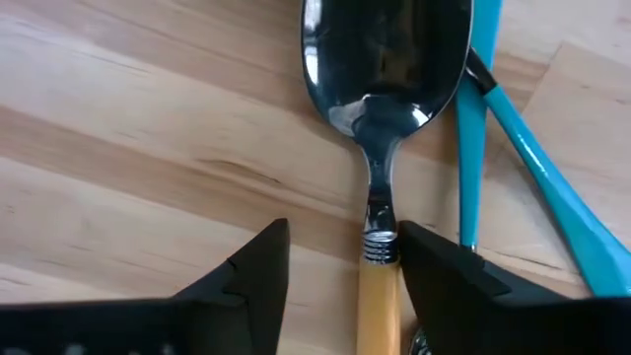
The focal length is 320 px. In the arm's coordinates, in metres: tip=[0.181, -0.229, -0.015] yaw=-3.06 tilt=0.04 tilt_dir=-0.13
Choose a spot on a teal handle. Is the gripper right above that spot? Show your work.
Teal handle: at (601, 254)
Going straight down, the gripper lands at: (352, 231)
Gap right in the image ≈ 0.080 m
Gap up in the image ≈ -0.004 m
Image right, in the arm's axes = (cos(yaw), sin(yaw)) = (cos(-3.06), sin(-3.06)) = (-0.997, -0.082)
Image up, in the arm's axes = (-sin(yaw), cos(yaw)) = (0.082, -0.997)
Move = gap right × image right + gap up × image up = 0.080 × (-0.997, -0.082) + (-0.004) × (0.082, -0.997) = (-0.080, -0.003) m
New position = tip + move = (0.181, -0.229) + (-0.080, -0.003) = (0.101, -0.232) m
Length of the move = √((-0.080)² + (-0.003)²) = 0.080 m
Lined up (within 0.02 m)? 0.080 ≥ 0.02, so no
